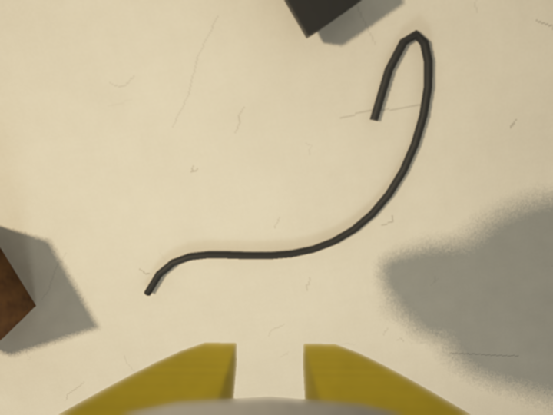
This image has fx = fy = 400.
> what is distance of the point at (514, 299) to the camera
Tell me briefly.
Looks like 17.0 centimetres.
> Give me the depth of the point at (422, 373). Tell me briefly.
18.1 centimetres or so.
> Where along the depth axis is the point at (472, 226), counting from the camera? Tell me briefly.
Looks like 15.9 centimetres.
